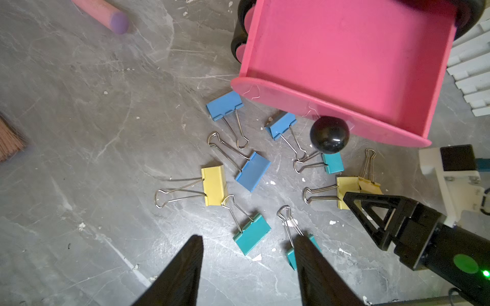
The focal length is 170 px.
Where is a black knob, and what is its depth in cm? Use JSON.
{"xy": [329, 133], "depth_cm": 13.4}
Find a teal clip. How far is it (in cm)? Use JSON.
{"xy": [249, 236], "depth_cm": 24.3}
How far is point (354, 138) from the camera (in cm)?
31.5
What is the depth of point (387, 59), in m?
0.166
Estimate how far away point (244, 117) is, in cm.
27.1
